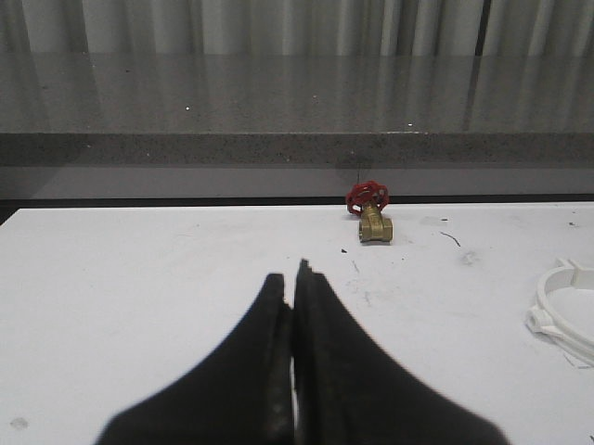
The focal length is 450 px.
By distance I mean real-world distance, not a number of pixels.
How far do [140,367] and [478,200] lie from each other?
457mm

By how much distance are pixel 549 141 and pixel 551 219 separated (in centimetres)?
9.5

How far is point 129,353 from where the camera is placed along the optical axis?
348 millimetres

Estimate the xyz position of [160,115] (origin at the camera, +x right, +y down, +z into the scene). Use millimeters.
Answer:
(-184, -115, 609)

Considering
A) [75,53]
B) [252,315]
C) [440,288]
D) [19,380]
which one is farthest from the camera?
[75,53]

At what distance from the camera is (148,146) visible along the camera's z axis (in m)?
0.548

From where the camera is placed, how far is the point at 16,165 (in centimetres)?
55.4

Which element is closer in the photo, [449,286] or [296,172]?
[449,286]

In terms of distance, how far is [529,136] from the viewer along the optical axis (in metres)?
0.554

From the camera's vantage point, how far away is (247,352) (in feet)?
0.267

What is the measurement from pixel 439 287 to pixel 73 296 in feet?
1.095

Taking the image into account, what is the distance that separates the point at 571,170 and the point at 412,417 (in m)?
0.625

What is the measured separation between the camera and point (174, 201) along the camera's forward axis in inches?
23.19

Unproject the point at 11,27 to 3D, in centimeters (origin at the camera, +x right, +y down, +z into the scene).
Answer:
(-70.0, -42.8, 112.0)

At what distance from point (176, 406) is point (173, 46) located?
1.168 meters

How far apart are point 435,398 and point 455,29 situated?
1.227m

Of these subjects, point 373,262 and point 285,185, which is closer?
point 373,262

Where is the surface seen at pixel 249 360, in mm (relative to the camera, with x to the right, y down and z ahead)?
(-8, 27, 79)

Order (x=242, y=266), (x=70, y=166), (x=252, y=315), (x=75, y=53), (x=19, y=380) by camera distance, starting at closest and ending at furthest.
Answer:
(x=252, y=315), (x=19, y=380), (x=242, y=266), (x=70, y=166), (x=75, y=53)

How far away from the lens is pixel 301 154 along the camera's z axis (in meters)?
0.559

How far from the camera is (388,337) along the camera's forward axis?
367mm

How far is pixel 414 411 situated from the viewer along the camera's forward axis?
0.062 m

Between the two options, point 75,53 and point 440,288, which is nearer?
point 440,288
